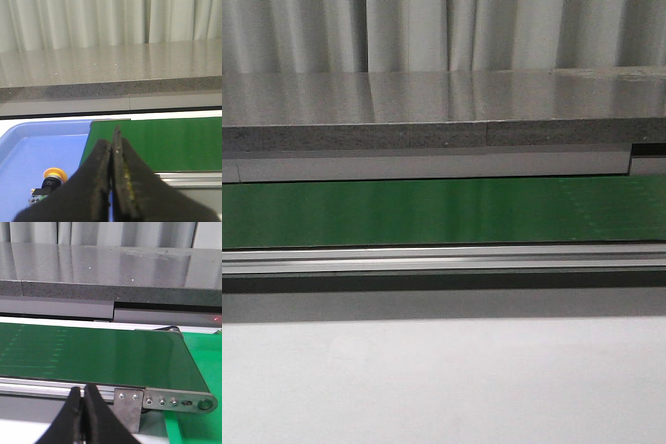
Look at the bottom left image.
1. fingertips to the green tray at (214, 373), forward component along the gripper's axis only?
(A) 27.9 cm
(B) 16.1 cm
(A) 27.9 cm
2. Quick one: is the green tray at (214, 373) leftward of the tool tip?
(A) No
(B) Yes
(A) No
